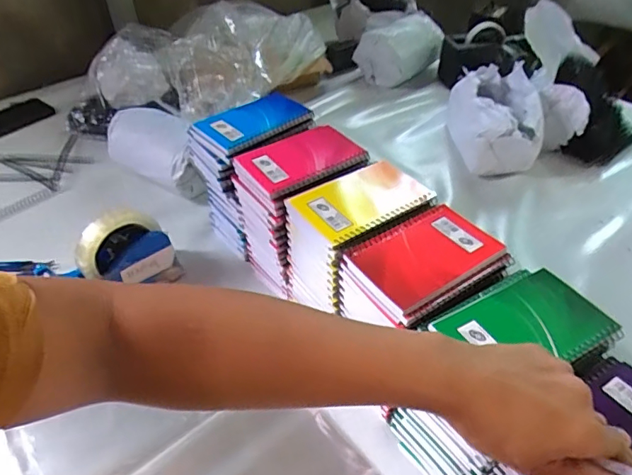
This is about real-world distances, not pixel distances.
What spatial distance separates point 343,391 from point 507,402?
0.309ft

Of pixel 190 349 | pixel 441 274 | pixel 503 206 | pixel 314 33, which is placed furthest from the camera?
pixel 314 33

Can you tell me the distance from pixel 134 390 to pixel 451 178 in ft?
2.229

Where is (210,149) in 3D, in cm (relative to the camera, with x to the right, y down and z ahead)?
(-13.4, -11.2, 61.8)

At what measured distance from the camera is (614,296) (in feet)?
2.072

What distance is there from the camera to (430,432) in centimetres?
45.3

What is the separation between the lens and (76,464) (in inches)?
19.02

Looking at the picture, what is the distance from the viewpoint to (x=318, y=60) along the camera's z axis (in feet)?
3.406

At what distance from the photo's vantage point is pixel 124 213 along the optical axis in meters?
0.587

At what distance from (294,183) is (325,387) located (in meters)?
0.282

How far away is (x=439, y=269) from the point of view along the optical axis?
459mm

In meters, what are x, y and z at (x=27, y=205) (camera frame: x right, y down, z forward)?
(-0.474, -0.053, 0.797)

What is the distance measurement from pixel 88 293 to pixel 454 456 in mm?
342

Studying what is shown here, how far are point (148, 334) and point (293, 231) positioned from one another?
277 millimetres

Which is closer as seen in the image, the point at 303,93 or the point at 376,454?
the point at 376,454

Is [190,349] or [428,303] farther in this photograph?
[428,303]

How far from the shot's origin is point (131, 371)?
0.895 feet

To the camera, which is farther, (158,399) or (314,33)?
(314,33)

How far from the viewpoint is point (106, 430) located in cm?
50.6

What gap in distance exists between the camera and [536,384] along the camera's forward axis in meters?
0.283

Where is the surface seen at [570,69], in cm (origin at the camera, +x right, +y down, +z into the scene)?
(48.2, -31.9, 92.0)

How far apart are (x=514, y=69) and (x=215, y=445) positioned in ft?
2.586

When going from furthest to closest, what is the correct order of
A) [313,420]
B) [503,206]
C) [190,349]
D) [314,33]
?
[314,33] → [503,206] → [313,420] → [190,349]
